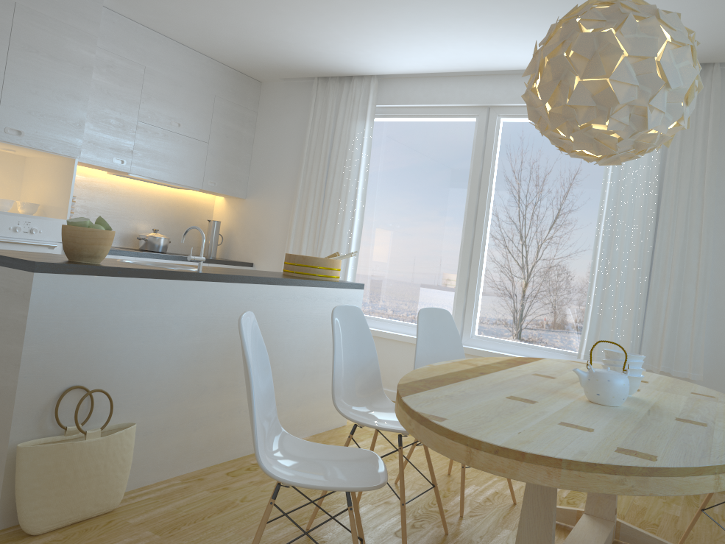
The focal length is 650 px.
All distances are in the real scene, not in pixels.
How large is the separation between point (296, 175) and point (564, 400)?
4.23 metres

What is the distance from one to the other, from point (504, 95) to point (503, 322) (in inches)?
70.0

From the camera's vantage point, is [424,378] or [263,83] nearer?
[424,378]

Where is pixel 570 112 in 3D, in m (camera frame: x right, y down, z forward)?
(0.75, -0.57, 2.31)

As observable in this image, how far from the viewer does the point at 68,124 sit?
4.32 m

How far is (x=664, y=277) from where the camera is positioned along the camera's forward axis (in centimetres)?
437

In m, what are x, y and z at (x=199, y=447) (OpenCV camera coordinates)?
(-0.79, 0.84, 3.19)

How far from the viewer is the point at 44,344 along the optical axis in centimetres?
240

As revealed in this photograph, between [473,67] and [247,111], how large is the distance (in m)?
2.28

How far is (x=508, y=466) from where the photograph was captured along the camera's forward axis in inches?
58.5

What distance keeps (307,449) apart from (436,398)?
51cm

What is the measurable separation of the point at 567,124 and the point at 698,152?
248 centimetres

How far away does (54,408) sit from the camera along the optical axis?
2.47 m

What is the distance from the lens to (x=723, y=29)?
146 inches

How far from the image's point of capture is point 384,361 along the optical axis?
5.45m

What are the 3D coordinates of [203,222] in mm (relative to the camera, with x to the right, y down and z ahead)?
(-1558, -485, 6368)

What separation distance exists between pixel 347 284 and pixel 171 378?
4.94 feet

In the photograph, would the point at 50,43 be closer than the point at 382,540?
No

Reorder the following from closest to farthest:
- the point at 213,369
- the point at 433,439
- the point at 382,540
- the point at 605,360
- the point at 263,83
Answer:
the point at 433,439
the point at 605,360
the point at 382,540
the point at 213,369
the point at 263,83

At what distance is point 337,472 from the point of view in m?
2.04

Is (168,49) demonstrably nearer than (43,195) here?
No

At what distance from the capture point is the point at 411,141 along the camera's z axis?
5528 millimetres

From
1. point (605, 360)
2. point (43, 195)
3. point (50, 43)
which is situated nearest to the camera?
point (605, 360)
